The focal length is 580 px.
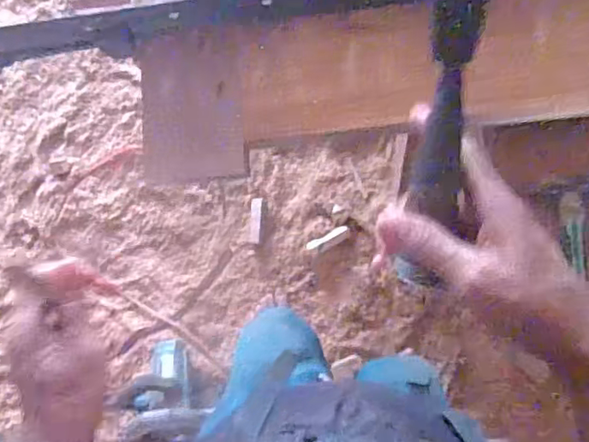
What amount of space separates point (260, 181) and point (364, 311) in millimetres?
382

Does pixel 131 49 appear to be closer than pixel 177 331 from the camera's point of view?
Yes

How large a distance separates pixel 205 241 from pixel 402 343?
50.4 centimetres

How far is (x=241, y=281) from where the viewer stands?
134.8cm

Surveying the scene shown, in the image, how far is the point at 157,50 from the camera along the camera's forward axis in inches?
23.10

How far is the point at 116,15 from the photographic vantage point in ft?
1.882

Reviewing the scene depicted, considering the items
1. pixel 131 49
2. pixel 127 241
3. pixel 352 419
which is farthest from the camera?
pixel 127 241

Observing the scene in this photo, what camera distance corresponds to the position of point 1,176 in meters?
1.445

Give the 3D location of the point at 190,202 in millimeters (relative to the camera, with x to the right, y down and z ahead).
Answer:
(-250, -44, 1376)

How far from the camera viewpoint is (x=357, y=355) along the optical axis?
4.071 feet

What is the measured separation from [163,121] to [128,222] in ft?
2.761

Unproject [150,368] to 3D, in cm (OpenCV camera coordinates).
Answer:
(-32.9, 33.7, 129.9)

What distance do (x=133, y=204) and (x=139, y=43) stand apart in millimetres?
859

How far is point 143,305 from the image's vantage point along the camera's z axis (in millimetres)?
1377

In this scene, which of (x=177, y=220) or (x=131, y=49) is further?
(x=177, y=220)

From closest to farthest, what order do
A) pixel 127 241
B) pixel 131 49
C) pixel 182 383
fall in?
pixel 131 49
pixel 182 383
pixel 127 241

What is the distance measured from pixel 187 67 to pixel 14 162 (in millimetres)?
1049

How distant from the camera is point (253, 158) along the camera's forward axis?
4.486 ft

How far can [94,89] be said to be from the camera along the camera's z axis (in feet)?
4.658

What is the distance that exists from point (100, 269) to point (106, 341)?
0.575ft

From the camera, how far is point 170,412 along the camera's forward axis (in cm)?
115.7

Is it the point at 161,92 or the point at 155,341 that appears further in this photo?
the point at 155,341

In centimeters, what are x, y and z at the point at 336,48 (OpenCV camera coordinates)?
(4.1, -16.9, 56.9)
